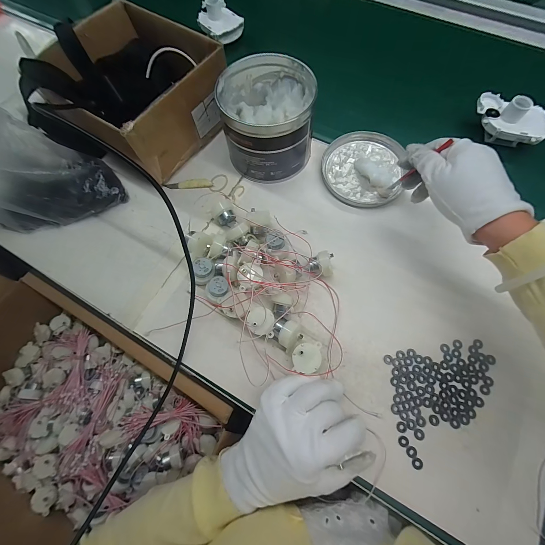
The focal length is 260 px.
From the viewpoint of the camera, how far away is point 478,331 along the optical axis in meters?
0.309

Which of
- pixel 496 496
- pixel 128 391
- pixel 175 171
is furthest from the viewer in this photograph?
pixel 128 391

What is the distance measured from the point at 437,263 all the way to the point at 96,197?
1.553 ft

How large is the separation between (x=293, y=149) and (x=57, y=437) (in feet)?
1.961

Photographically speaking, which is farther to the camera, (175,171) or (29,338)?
(29,338)

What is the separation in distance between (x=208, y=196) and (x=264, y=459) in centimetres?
33.2

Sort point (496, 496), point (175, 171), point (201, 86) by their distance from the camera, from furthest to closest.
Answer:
point (175, 171), point (201, 86), point (496, 496)

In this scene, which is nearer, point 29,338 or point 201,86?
point 201,86

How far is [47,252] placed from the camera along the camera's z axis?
37.6 centimetres

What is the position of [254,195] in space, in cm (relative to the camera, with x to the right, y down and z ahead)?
(-2.8, -11.7, 39.1)

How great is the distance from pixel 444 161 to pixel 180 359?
14.17 inches

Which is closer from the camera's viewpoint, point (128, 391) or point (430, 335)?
point (430, 335)

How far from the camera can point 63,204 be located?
366 mm

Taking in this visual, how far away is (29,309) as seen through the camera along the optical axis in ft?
1.560

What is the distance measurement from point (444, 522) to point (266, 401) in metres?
0.207

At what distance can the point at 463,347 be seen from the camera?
30.5 centimetres

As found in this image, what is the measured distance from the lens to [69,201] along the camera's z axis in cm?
36.4

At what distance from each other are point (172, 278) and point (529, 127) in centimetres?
55.2

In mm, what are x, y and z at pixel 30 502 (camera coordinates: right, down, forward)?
(-376, 357, 418)

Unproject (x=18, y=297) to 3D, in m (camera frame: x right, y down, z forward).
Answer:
(-0.433, 0.041, 0.450)

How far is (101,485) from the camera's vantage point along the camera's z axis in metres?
0.407

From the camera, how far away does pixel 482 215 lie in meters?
0.234

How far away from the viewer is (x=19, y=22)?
0.572 metres
